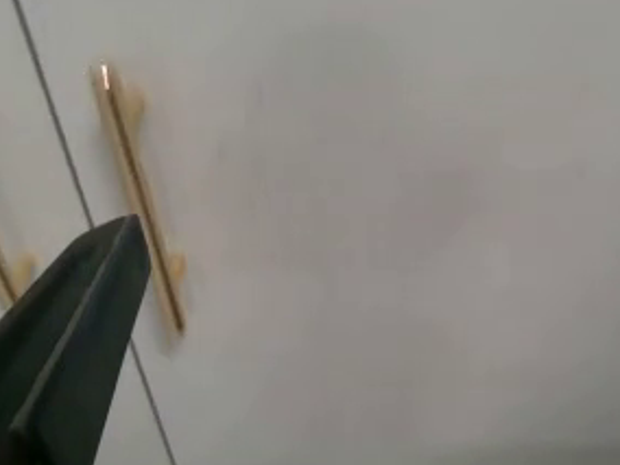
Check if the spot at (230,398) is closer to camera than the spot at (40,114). no
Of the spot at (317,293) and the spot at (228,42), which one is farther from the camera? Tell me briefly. The spot at (317,293) is deeper.
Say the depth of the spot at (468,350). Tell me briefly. Depth: 398 mm.
